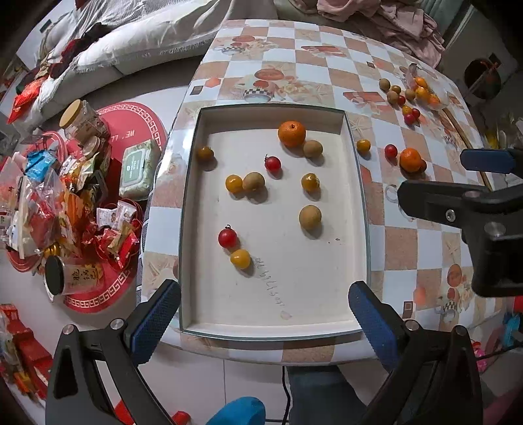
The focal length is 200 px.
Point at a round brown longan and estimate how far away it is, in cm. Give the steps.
Location: (313, 149)
Edge pixels: (302, 145), (322, 153)
Size in pixels = √((322 − 302)² + (153 − 145)²) = 22 px
Real size ≈ 2.7 cm
Distance from the camera = focal length × real size ÷ size in pixels = 200 × 2.7 ÷ 22 = 24.5 cm
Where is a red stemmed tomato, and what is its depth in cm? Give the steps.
Location: (227, 238)
Edge pixels: (220, 231), (236, 247)
Size in pixels = √((236 − 220)² + (247 − 231)²) = 23 px
Real size ≈ 2.5 cm
Distance from the camera = focal length × real size ÷ size in pixels = 200 × 2.5 ÷ 23 = 21.7 cm
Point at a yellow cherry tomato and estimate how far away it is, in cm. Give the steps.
Location: (234, 183)
Edge pixels: (233, 174), (234, 194)
Size in pixels = √((234 − 233)² + (194 − 174)²) = 20 px
Real size ≈ 2.4 cm
Distance from the camera = focal length × real size ÷ size in pixels = 200 × 2.4 ÷ 20 = 24.0 cm
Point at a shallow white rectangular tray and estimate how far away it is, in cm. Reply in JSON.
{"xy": [193, 229], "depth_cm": 23.7}
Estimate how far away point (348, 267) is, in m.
0.228
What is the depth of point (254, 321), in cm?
21.7
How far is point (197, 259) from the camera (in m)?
0.232
